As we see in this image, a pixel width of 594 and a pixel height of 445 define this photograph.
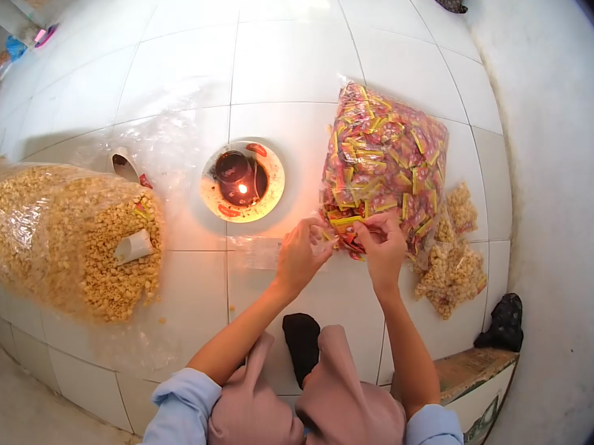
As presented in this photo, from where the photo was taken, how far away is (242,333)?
12.87 inches

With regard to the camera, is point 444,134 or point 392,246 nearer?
point 392,246

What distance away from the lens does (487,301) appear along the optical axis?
60.4cm

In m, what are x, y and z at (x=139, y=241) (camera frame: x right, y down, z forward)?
(-0.359, 0.042, 0.485)

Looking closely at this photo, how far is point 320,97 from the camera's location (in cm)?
61.5

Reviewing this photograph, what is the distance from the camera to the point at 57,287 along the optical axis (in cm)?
39.7

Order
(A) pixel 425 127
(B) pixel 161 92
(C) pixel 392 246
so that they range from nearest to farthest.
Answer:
1. (C) pixel 392 246
2. (A) pixel 425 127
3. (B) pixel 161 92

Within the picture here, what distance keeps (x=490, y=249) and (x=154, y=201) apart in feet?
3.272

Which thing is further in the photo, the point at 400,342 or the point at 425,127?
the point at 425,127

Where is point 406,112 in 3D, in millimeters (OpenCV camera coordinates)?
(269, -261, 510)

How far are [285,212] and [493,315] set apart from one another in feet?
2.620

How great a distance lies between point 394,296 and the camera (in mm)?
319

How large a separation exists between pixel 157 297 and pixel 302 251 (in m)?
0.388

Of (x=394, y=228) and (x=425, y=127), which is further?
(x=425, y=127)

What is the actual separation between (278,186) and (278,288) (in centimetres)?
26.3

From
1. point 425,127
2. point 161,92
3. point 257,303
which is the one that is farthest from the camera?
point 161,92

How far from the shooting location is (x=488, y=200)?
0.637 m

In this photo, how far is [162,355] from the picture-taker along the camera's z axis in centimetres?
51.7

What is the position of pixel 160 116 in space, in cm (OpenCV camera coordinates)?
(-34.9, -28.3, 53.2)

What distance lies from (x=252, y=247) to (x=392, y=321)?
343mm

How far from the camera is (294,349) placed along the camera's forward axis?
0.532m

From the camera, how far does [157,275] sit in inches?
20.15

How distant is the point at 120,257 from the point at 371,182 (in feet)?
2.091
